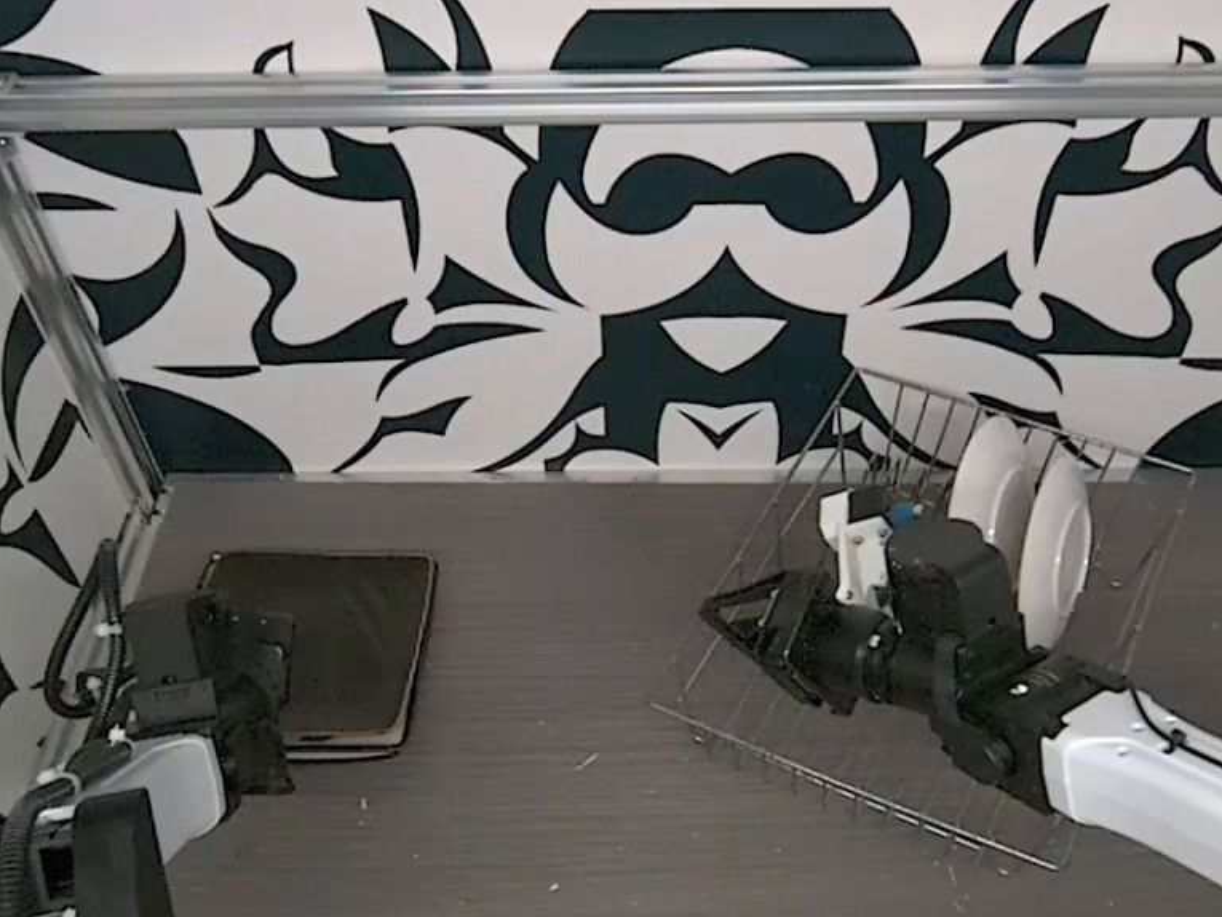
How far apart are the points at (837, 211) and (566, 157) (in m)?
0.242
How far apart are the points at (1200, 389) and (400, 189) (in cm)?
79.7
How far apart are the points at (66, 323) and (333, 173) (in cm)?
30.0
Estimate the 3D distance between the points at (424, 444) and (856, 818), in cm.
60.1
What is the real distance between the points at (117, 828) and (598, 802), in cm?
53.6
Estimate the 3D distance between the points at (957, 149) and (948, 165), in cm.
1.5
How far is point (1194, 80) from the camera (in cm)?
97.7
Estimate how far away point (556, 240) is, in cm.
109.3
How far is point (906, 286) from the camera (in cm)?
113.2
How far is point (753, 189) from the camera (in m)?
1.040
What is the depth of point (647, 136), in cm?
101.6
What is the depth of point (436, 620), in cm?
112.8
